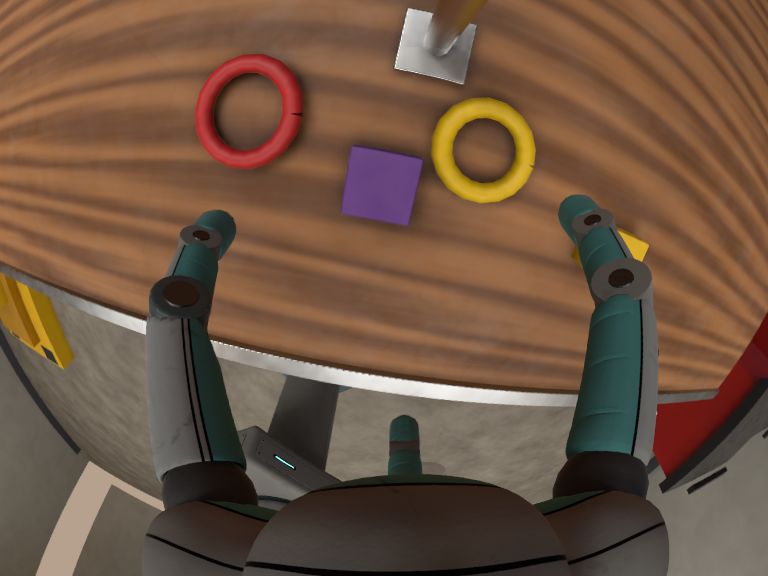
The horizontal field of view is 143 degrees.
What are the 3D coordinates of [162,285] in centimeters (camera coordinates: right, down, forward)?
(-7.1, -0.1, 8.2)

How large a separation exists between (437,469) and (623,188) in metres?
2.382

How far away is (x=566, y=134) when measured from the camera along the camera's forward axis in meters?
0.226

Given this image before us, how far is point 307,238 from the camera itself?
28.8 cm

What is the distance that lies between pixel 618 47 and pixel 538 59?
0.102 metres

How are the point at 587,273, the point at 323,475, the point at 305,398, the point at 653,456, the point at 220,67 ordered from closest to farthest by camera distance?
the point at 587,273 → the point at 220,67 → the point at 323,475 → the point at 305,398 → the point at 653,456

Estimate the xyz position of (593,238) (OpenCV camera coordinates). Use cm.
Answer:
(8.0, -1.9, 9.8)

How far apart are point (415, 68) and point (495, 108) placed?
7.2cm

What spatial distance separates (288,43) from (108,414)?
12.651ft

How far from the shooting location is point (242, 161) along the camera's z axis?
0.234 m

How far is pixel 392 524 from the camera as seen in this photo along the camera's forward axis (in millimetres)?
23

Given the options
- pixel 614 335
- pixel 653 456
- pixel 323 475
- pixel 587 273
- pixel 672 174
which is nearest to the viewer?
pixel 614 335

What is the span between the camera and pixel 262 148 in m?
0.229

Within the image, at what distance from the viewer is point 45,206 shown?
258mm

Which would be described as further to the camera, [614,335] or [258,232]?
[258,232]

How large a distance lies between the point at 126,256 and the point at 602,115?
567 mm

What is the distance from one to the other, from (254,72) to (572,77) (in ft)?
0.925

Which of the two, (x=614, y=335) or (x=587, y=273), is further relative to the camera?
(x=587, y=273)

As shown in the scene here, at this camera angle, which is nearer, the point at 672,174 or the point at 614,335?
the point at 614,335

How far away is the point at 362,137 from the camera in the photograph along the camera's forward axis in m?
0.240

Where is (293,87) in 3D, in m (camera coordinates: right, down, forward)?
(-0.073, -0.162, 0.205)

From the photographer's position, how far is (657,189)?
0.782ft

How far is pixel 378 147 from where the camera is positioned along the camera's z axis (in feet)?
0.802
